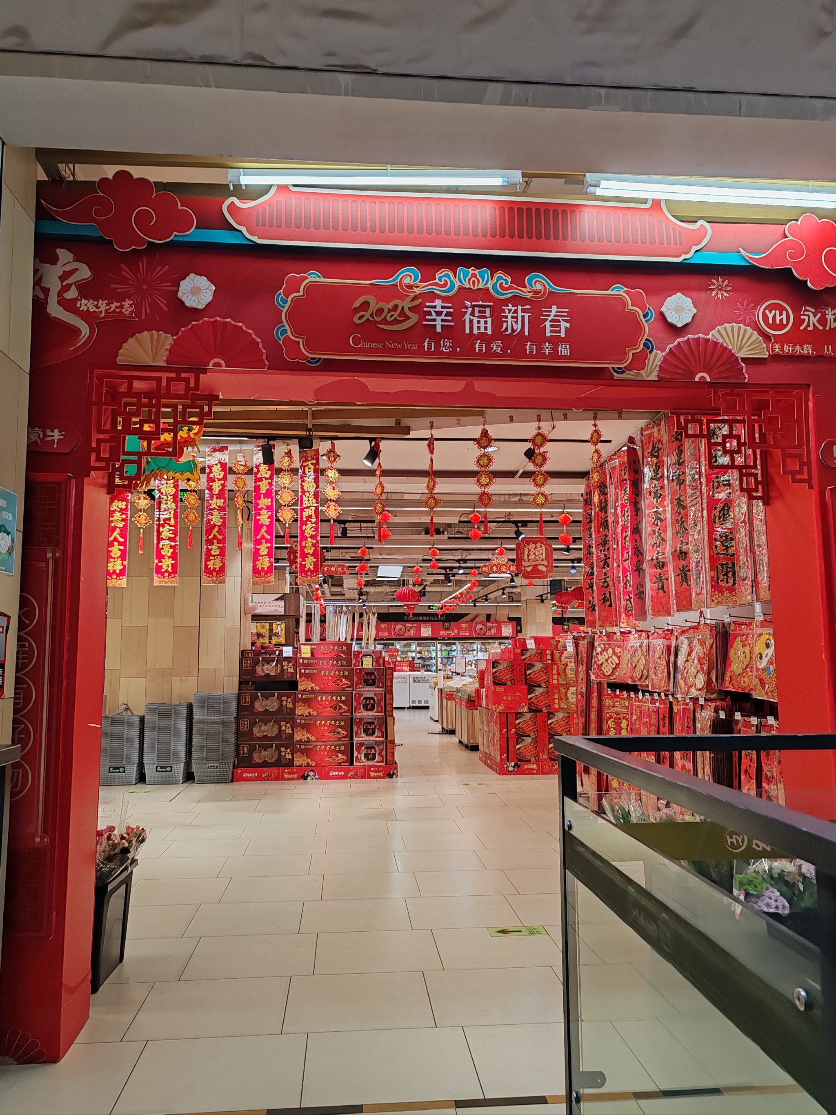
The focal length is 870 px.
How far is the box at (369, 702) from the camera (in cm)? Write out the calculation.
Endpoints: (352, 702), (385, 702)
Physical span ≈ 38.7 cm
Span in the image = 385 - 352 = 33 px
Distance from the camera = focal length * physical span / span in the image = 870 * 38.7 / 33 = 1020.3 cm
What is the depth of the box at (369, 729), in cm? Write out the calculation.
Endpoints: (353, 728), (386, 728)
Physical span ≈ 39.7 cm
Span in the image = 386 - 353 = 33 px
Distance from the camera = focal length * physical span / span in the image = 870 * 39.7 / 33 = 1046.6 cm
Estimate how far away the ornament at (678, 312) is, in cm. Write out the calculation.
Endpoints: (664, 301), (692, 318)
Physical span ≈ 13.5 cm
Span in the image = sqrt((692 - 664)^2 + (318 - 301)^2) = 33 px
Distance from the camera = focal length * physical span / span in the image = 870 * 13.5 / 33 = 355.9 cm
